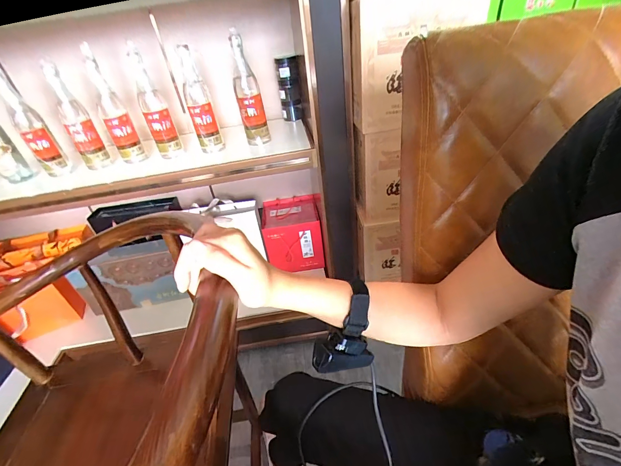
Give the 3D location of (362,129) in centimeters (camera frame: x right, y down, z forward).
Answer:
(12.8, -25.4, 74.4)

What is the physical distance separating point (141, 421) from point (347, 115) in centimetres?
85.5

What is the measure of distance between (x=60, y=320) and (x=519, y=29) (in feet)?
4.756

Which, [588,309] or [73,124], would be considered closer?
[588,309]

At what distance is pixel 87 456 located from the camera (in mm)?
685

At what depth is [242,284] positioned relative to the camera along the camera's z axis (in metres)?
0.282

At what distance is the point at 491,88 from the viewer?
0.307 metres

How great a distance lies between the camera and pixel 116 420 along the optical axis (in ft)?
2.161

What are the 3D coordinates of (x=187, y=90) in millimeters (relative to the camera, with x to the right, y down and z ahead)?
(-316, -366, 779)

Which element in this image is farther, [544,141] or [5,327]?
[5,327]

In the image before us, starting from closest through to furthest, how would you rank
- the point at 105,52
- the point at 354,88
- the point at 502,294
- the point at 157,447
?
the point at 157,447, the point at 502,294, the point at 354,88, the point at 105,52

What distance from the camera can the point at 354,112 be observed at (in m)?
0.742

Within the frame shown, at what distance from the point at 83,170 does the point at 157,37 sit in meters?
0.452

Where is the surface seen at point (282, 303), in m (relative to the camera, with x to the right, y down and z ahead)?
(-0.030, 0.074, 0.321)

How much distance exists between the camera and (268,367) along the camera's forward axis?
3.738 ft

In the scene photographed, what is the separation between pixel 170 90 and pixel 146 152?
26.3 cm

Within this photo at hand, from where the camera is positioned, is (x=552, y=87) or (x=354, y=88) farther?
(x=354, y=88)

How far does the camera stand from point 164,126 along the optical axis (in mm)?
817

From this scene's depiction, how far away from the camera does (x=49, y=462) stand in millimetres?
648

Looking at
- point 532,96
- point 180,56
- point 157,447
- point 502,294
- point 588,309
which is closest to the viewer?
point 157,447

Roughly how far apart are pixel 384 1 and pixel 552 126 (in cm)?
50.4

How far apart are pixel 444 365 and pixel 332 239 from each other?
2.062 ft

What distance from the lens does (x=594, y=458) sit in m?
0.188
